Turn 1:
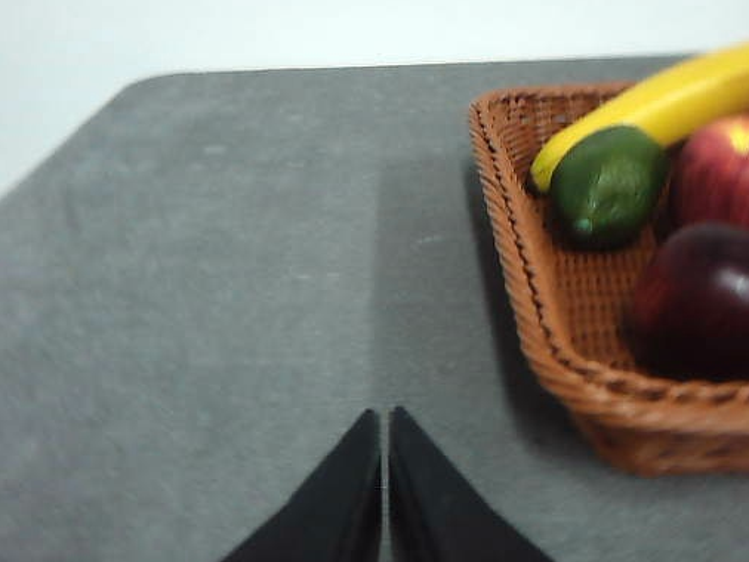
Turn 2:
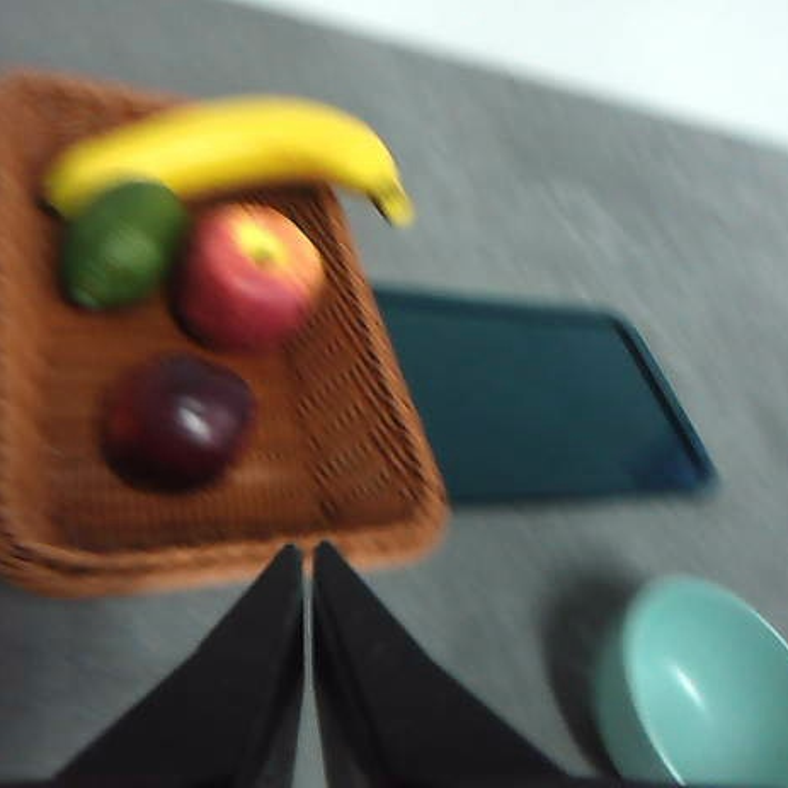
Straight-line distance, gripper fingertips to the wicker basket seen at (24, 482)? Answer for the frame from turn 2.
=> 20.8 cm.
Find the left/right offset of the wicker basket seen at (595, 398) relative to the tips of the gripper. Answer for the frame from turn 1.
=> Right: 6.3 cm.
